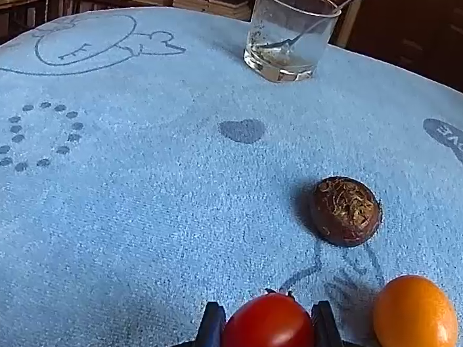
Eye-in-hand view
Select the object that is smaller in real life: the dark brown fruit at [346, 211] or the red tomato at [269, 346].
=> red tomato
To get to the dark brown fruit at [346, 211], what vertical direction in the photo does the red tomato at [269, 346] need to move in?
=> up
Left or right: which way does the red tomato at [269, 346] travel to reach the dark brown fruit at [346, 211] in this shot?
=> right
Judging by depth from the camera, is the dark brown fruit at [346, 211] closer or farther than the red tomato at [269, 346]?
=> farther
